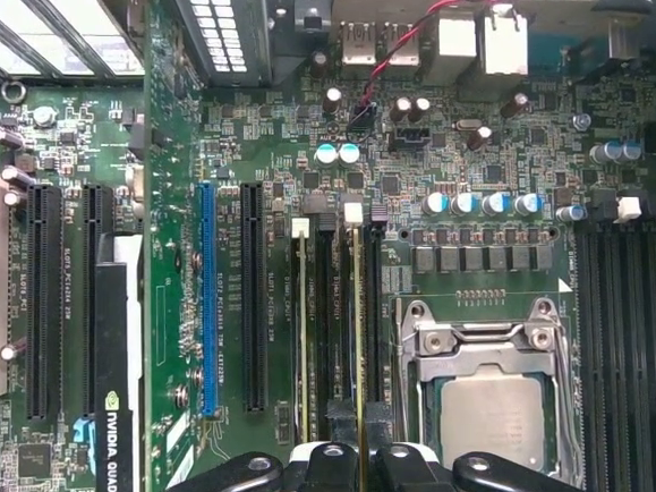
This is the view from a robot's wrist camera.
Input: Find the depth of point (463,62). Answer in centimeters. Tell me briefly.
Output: Depth: 17 cm.
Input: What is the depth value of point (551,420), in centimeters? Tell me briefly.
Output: Close to 19 cm.
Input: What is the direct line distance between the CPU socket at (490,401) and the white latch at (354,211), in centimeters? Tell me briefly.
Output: Close to 10 cm.
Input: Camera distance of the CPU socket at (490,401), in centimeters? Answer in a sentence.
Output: The depth is 18 cm.
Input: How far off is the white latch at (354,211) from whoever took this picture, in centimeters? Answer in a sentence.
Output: The white latch at (354,211) sits about 17 cm away.
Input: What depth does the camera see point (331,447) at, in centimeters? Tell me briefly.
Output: 11 cm from the camera.
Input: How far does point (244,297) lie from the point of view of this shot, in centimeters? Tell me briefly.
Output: Estimated at 18 cm.
